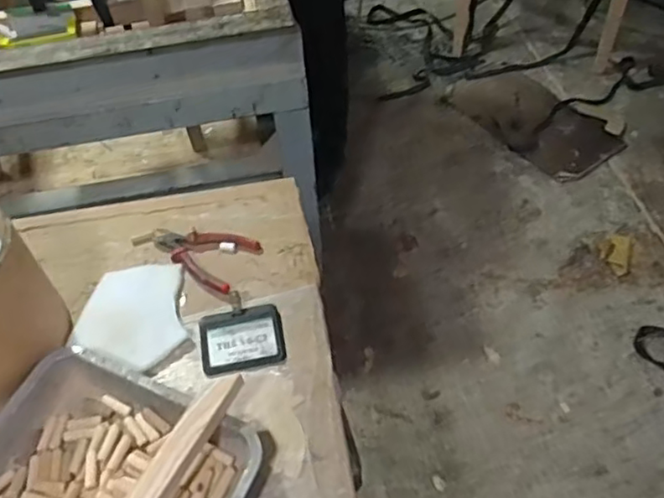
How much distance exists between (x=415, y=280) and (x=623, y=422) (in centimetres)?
58.1

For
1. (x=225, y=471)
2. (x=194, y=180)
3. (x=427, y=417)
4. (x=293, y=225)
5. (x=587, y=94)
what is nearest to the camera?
(x=225, y=471)

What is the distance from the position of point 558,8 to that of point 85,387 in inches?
90.25

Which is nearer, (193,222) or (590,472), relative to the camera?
(193,222)

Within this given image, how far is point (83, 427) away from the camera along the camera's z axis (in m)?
0.745

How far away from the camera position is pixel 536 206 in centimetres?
188.7

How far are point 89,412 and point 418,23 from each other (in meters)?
2.079

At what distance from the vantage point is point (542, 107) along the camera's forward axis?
2.095m

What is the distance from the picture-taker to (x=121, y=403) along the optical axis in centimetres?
76.2

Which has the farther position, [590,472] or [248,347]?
[590,472]

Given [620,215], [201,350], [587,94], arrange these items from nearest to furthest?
[201,350] → [620,215] → [587,94]

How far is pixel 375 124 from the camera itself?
6.850 feet

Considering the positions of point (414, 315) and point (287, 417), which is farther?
point (414, 315)

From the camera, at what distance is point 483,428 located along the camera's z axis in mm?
1543

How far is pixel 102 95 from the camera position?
1.185 metres

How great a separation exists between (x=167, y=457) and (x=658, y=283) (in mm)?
1495

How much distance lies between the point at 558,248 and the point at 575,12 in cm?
109.7

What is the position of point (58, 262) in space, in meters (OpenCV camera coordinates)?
(-0.392, 0.019, 0.906)

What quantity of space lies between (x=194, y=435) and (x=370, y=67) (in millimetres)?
1855

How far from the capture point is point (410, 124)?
2105 mm

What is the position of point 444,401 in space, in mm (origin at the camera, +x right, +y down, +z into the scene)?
(268, 361, 1593)

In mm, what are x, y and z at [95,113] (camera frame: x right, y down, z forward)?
(-461, -263, 1212)

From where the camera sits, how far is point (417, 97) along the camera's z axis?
216.3cm
